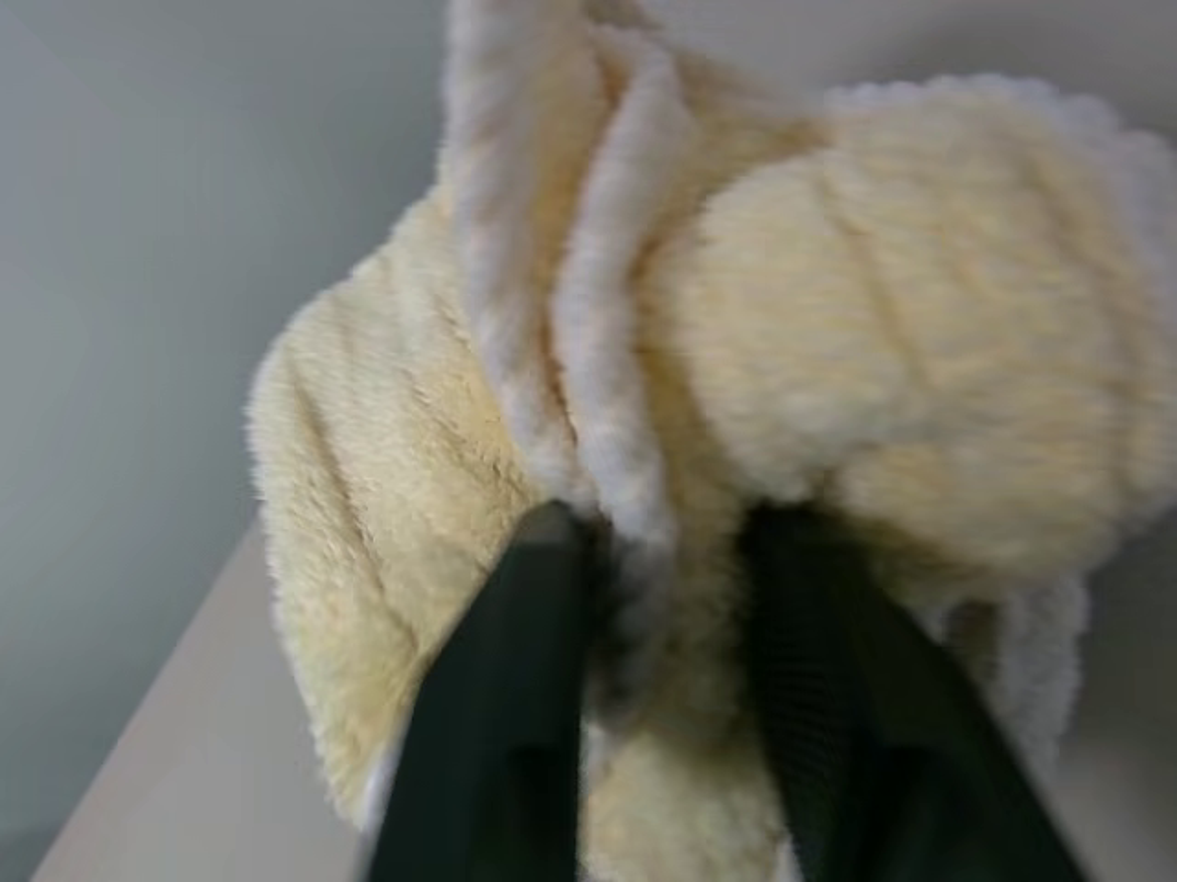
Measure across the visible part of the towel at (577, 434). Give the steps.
True size ≈ 13.2 cm
Opposite edges: (260, 371), (1122, 543)
Apparent size = √((1122 - 260)² + (543 - 371)²) = 879 px
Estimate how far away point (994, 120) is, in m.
0.070
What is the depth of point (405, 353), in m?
0.114
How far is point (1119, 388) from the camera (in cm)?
6.6
